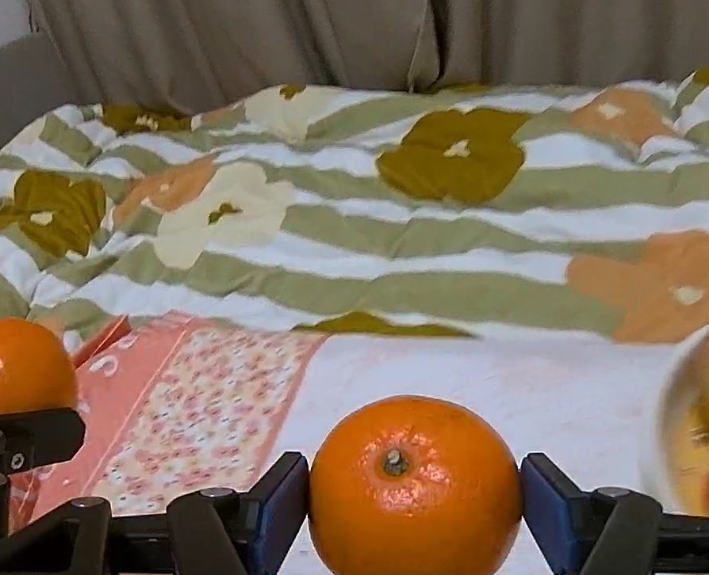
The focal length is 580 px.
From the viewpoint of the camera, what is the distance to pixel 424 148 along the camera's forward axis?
3.293ft

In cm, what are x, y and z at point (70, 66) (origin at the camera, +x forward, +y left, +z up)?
(153.8, 85.3, 66.2)

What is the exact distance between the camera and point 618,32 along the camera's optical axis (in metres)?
1.140

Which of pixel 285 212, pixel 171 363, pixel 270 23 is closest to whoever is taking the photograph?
pixel 171 363

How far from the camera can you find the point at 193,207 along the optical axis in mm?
1027

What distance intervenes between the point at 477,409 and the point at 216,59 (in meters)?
1.388

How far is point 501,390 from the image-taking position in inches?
13.14

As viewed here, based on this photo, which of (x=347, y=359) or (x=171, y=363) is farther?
(x=171, y=363)

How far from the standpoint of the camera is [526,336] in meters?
0.622

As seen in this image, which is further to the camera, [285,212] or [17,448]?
[285,212]

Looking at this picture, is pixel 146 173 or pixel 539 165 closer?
pixel 539 165

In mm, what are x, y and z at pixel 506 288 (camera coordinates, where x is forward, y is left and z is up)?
(677, -177, 0)

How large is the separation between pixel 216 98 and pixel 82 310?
87.5 cm

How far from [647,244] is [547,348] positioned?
43.4cm

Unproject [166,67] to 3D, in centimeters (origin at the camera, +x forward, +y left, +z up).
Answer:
(150.2, 52.6, 60.8)

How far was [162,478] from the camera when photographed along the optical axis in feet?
1.082

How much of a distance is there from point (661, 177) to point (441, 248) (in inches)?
13.21

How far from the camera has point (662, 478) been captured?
22.5 centimetres

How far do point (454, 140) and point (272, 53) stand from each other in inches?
24.15

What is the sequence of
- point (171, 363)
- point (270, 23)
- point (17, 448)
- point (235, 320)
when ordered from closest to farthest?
point (17, 448) < point (171, 363) < point (235, 320) < point (270, 23)

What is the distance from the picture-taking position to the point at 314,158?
3.483 feet

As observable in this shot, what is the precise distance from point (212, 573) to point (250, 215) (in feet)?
2.970

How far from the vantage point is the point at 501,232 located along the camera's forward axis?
0.783 metres
